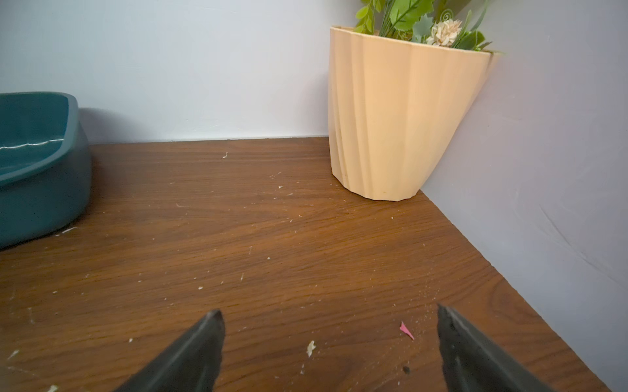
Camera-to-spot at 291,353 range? Close to 16.4 cm.
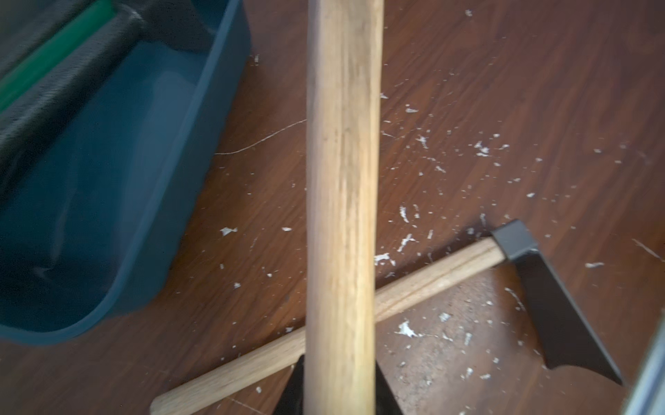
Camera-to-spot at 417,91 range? Close to 27.7 cm.
